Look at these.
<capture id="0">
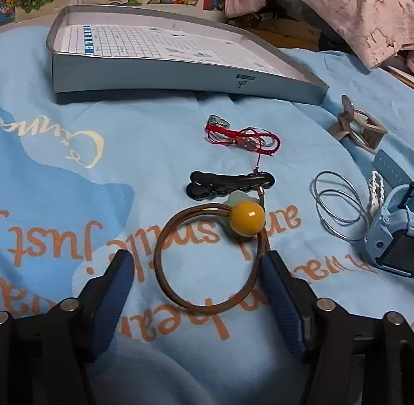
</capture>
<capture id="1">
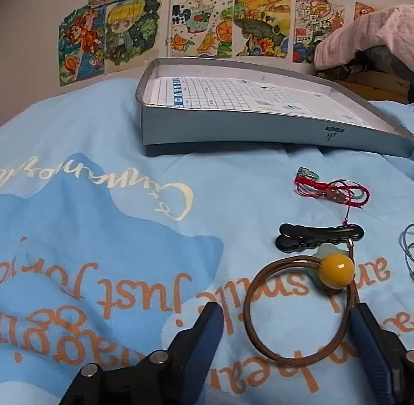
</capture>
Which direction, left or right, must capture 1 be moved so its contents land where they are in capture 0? Left.
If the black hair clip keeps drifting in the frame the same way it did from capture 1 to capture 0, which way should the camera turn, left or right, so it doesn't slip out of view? Left.
